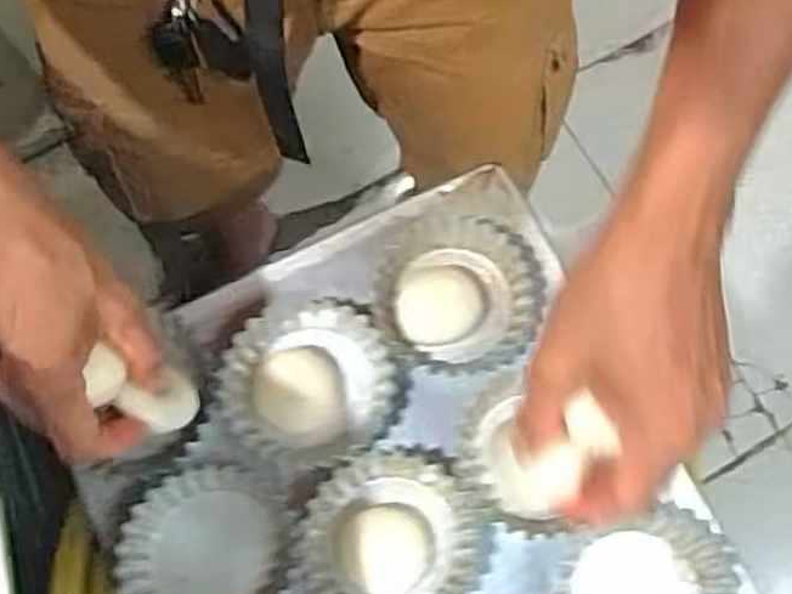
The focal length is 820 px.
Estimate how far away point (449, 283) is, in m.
0.504
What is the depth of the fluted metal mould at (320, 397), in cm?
50.1
